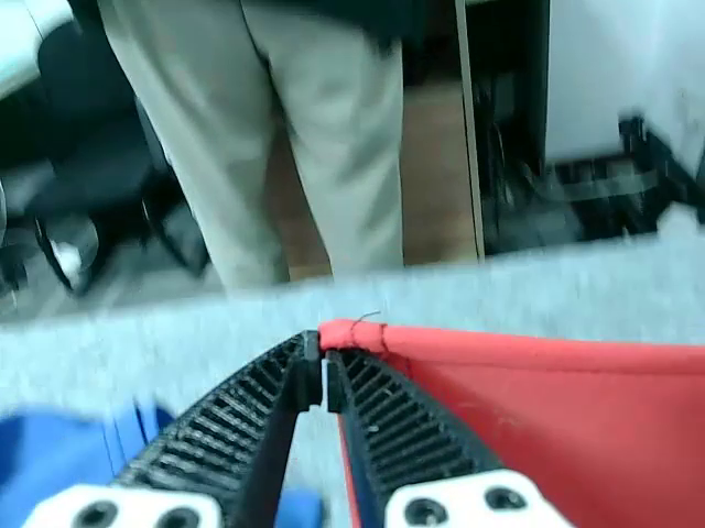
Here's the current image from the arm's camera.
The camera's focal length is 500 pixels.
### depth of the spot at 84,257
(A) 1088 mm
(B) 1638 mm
(B)

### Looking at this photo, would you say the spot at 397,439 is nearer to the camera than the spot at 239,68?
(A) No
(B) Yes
(B)

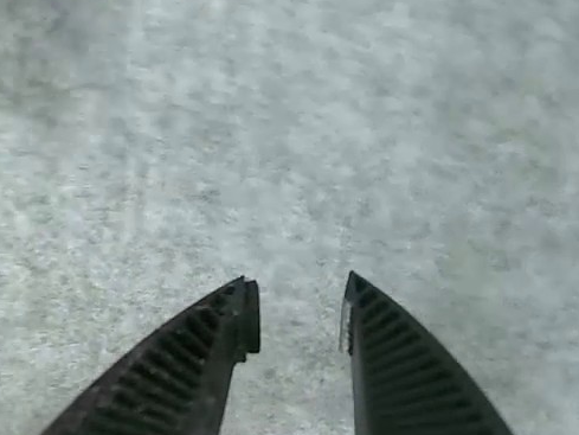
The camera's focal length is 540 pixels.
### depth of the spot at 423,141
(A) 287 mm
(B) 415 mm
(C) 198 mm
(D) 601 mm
(C)

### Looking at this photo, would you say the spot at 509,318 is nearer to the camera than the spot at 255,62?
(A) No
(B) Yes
(A)

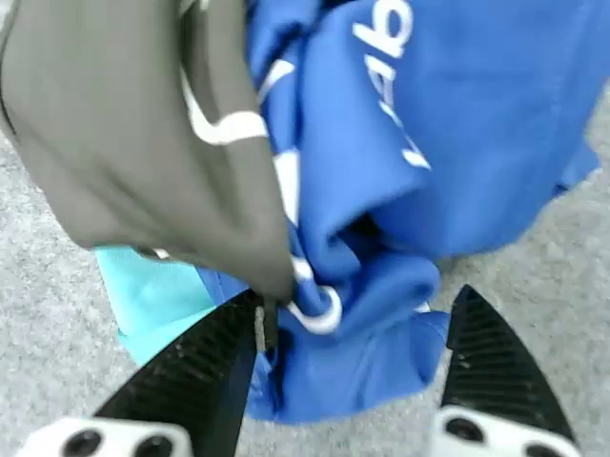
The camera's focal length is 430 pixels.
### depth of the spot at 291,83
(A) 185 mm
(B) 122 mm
(B)

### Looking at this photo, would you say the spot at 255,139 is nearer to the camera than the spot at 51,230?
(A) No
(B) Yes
(B)

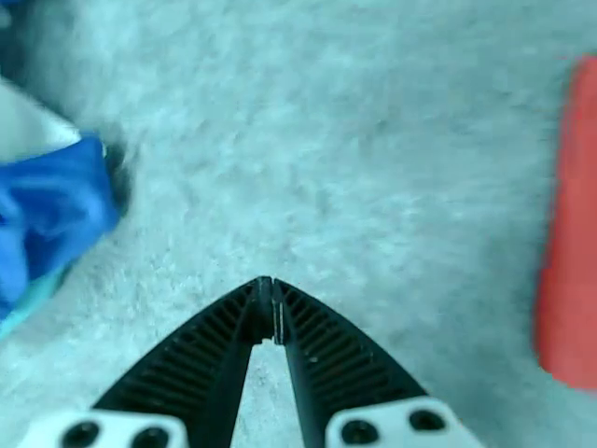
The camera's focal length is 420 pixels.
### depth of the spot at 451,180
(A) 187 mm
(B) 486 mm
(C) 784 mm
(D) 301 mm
(A)

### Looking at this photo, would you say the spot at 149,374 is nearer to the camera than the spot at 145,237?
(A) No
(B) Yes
(B)

